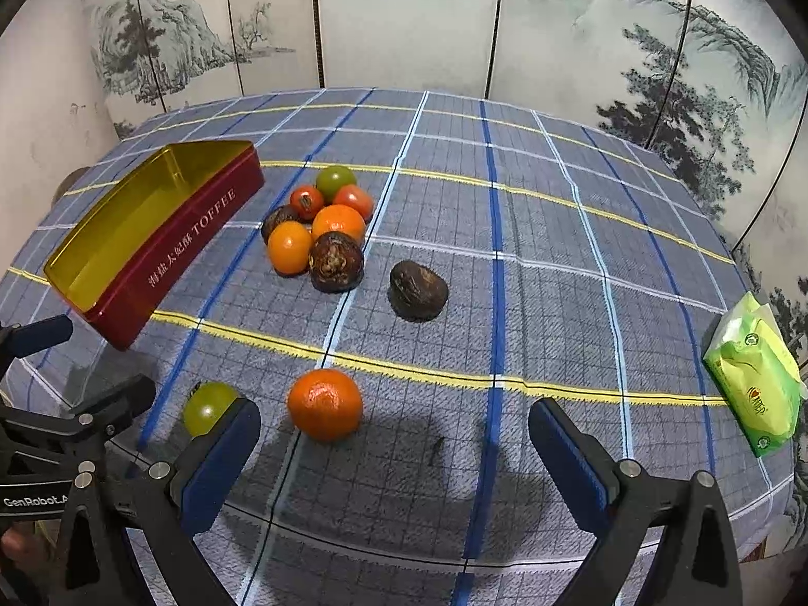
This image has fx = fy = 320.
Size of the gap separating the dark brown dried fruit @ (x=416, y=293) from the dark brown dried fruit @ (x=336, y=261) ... 0.024 m
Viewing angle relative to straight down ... 36°
